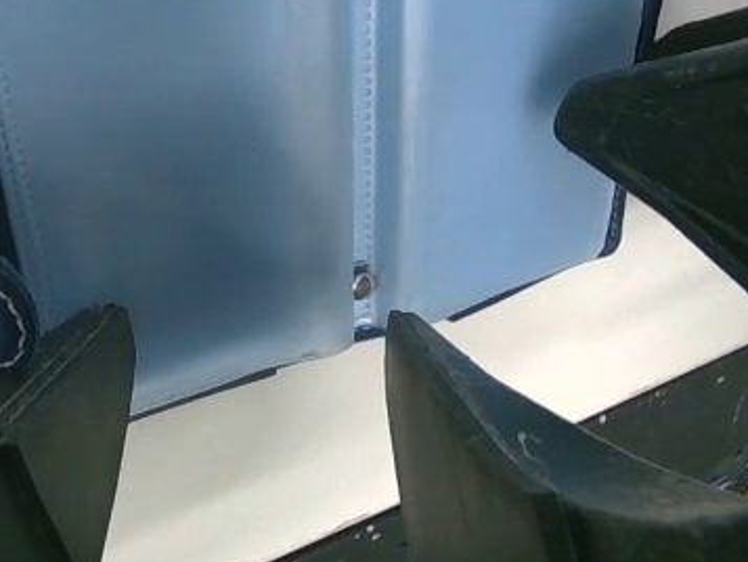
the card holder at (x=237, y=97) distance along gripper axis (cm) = 2.2
